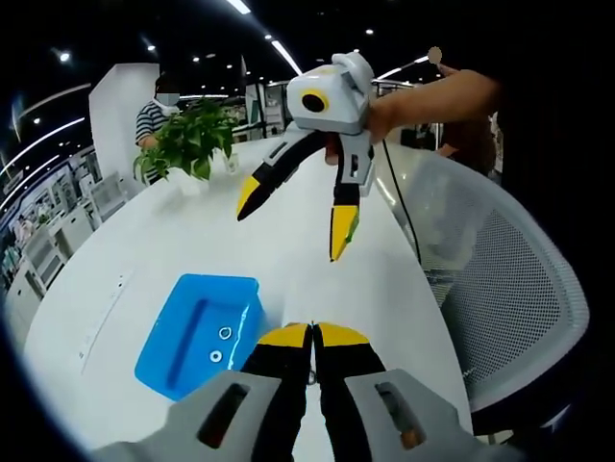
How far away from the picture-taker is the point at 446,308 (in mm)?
241

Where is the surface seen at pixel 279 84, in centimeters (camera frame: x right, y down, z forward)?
(-99.2, -448.9, 493.3)

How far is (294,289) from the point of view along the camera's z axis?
28.3cm

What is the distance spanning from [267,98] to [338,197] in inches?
261.86

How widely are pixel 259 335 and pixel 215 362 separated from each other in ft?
0.222

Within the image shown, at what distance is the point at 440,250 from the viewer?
0.297 metres

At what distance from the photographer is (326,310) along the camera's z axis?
0.820 ft

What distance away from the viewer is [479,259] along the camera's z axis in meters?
0.213

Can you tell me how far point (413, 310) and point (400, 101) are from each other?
0.910ft

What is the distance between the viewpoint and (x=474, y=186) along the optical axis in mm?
251

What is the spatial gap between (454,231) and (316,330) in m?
0.299

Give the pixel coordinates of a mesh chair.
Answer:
(508,289)

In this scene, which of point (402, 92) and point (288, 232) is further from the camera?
point (288, 232)

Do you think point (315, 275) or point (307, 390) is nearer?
point (307, 390)

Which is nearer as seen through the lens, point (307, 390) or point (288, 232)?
point (307, 390)

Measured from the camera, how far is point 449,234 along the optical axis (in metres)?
0.288

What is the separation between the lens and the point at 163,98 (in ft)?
3.037

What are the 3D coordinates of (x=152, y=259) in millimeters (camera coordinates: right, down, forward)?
(-361, 62, 352)
